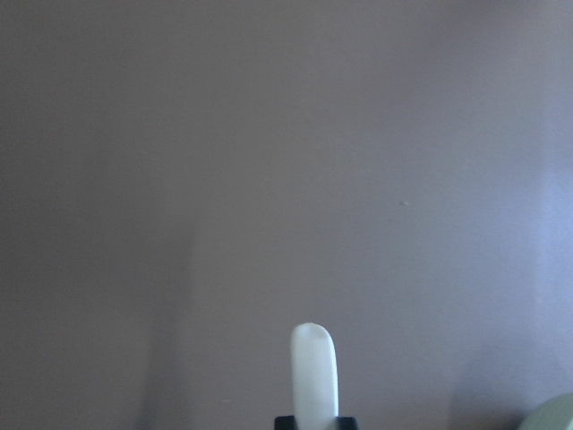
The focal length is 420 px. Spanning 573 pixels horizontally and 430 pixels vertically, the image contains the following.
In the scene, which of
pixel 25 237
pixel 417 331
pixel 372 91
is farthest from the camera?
pixel 372 91

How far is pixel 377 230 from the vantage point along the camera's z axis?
29.3 centimetres

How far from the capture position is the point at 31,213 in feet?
0.686

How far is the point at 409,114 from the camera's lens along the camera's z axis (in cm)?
32.6

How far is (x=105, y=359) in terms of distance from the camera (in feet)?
0.688

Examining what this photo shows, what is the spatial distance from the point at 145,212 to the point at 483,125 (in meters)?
0.289

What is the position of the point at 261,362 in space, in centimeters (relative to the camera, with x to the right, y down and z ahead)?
(-1.5, 8.4, 24.2)

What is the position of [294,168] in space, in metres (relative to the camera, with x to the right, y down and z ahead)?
(0.005, -0.032, 0.275)

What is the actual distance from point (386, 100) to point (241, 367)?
0.218m

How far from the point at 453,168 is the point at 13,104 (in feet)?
0.988

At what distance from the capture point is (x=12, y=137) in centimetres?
21.2

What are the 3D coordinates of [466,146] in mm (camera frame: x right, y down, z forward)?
(149, -59, 346)

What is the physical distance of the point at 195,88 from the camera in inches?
10.14

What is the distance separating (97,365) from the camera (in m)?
0.208

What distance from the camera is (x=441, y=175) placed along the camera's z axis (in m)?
0.328

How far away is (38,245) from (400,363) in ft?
0.750

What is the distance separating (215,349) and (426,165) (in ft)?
0.683

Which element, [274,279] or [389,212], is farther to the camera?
[389,212]

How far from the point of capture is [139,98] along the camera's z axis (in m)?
0.242

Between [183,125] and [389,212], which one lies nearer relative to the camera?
[183,125]

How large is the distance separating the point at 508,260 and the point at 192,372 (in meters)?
0.264

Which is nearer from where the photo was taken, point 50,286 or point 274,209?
point 50,286

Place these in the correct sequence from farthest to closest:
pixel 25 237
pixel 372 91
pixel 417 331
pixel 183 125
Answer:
pixel 372 91 > pixel 417 331 > pixel 183 125 > pixel 25 237
